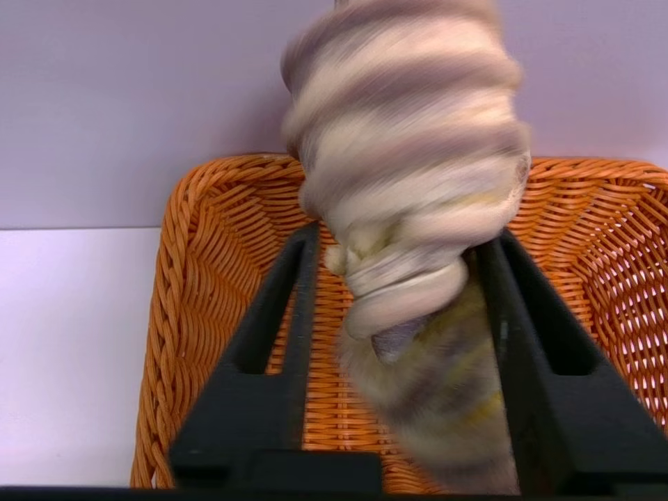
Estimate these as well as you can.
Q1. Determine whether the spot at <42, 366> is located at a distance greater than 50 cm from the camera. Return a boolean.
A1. false

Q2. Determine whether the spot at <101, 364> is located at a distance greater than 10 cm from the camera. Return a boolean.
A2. true

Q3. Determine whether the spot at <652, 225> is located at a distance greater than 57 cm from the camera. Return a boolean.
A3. false

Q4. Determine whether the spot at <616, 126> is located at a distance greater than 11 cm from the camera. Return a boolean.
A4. true

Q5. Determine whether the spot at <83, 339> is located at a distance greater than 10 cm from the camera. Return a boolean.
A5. true

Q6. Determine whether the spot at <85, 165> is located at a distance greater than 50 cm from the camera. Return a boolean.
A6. false

